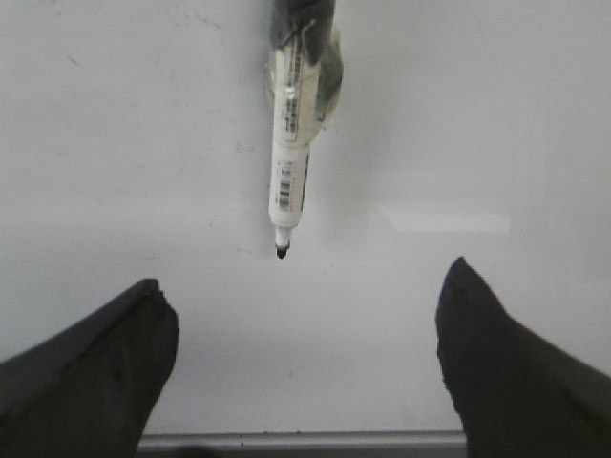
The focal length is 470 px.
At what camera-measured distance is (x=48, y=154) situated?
0.21m

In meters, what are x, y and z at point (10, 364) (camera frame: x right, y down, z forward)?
(-0.047, 0.025, 0.076)

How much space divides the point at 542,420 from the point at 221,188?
0.17 metres

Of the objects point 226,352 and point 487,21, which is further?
point 226,352

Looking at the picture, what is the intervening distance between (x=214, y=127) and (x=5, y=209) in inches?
4.40

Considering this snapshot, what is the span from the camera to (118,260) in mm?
241

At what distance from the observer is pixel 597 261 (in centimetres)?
24.1

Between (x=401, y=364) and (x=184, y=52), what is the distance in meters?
0.21

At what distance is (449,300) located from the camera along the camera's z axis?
0.348 feet

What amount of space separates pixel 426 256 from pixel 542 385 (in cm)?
16.6

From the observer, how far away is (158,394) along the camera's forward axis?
0.322ft

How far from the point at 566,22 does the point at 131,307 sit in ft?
0.59

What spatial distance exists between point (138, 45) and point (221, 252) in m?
0.10

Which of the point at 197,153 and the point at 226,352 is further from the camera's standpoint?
the point at 226,352

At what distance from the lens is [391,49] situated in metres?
0.18

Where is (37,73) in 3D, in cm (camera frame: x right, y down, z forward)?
(-10.7, -5.3, 18.7)

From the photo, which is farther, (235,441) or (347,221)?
(235,441)

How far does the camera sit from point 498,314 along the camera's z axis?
0.303ft

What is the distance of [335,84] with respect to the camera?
17.8 centimetres

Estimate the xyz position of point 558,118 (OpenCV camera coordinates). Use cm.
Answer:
(10.5, -3.7, 19.7)

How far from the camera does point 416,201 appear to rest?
22.0cm

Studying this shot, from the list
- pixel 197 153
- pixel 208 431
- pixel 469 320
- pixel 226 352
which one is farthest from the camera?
pixel 208 431

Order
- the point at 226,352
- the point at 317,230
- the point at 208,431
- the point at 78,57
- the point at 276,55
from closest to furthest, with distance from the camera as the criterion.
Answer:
the point at 276,55
the point at 78,57
the point at 317,230
the point at 226,352
the point at 208,431
